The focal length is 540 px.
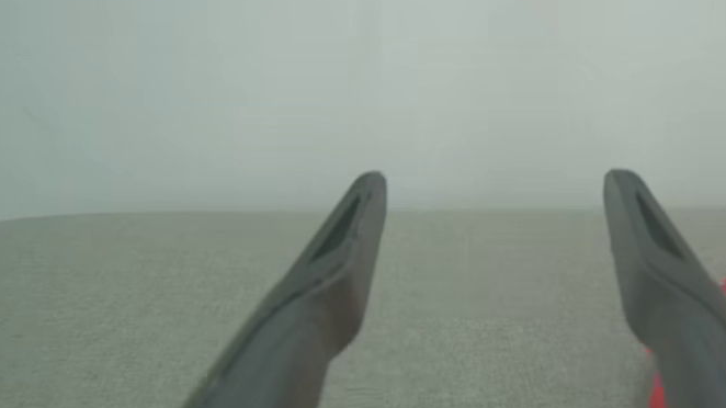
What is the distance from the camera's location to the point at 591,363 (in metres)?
0.290

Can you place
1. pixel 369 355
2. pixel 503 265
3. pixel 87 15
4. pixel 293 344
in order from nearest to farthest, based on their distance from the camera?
pixel 293 344, pixel 369 355, pixel 503 265, pixel 87 15

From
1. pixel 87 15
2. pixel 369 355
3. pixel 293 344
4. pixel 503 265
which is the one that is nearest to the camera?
pixel 293 344

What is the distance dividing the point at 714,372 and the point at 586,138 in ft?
1.871

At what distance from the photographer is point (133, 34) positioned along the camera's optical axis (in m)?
0.564

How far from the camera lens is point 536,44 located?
0.538 m

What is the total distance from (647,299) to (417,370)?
0.231m

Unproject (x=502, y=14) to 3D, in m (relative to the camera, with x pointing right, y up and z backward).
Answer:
(0.142, 0.195, -0.526)

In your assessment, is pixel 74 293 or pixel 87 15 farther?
pixel 87 15

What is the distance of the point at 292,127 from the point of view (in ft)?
1.957

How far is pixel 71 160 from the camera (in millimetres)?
628

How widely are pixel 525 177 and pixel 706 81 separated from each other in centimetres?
23.9

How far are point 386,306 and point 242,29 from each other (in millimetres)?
341

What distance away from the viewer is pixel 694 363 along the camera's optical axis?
0.066 m

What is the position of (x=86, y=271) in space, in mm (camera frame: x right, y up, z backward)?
(-179, -44, -406)

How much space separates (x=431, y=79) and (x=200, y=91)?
0.234m

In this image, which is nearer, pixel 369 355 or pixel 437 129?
pixel 369 355

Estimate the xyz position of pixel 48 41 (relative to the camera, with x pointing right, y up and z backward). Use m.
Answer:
(-0.293, 0.156, -0.572)

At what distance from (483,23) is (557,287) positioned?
30.5 cm

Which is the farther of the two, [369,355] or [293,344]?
[369,355]

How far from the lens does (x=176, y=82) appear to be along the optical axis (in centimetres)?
58.2

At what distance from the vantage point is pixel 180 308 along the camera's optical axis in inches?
14.15

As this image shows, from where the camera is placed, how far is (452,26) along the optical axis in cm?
53.6
